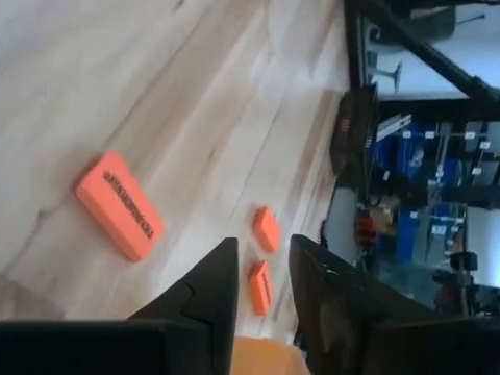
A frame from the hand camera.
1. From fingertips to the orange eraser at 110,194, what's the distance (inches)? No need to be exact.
3
